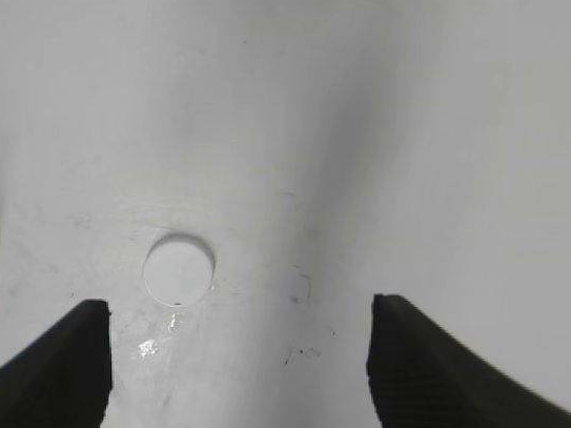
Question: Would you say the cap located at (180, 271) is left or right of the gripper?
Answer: Going by the photo, left.

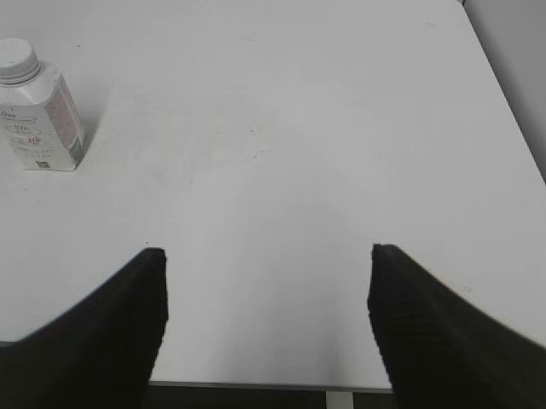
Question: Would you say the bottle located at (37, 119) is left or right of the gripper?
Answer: Going by the photo, left.

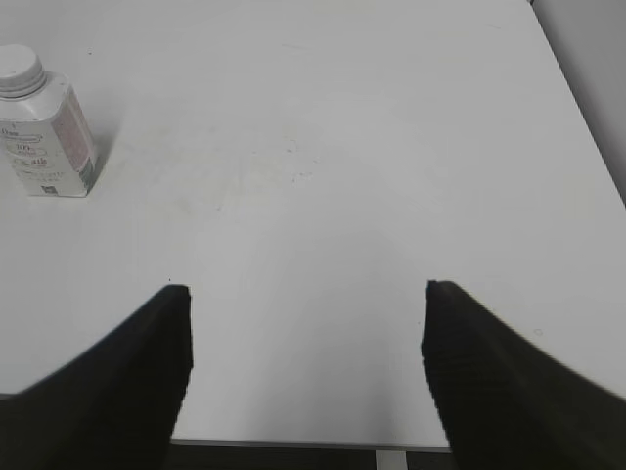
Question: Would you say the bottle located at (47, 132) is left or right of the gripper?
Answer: Going by the photo, left.

